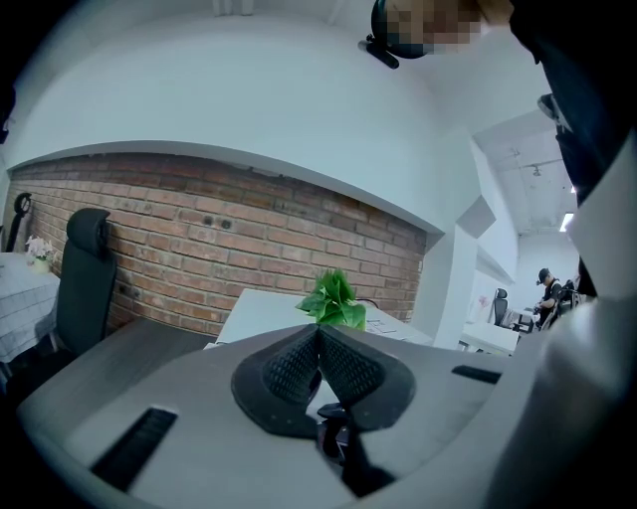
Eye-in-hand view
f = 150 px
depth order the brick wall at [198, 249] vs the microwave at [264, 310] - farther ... the brick wall
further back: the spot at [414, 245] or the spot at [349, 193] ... the spot at [414, 245]
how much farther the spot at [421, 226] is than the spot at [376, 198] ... 15 centimeters
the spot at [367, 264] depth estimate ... 69 centimeters
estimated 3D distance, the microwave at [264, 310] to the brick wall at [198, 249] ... 38 centimeters
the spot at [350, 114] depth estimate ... 49 centimeters
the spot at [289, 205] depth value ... 57 centimeters
